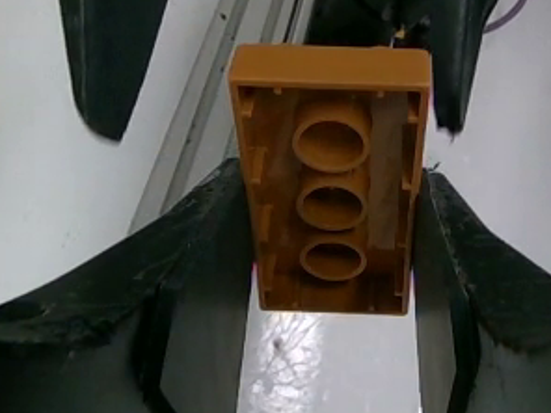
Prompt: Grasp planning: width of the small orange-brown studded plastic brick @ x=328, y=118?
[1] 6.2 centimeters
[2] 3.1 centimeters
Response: [2]

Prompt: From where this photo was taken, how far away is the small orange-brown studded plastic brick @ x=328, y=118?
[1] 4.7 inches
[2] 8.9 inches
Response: [1]

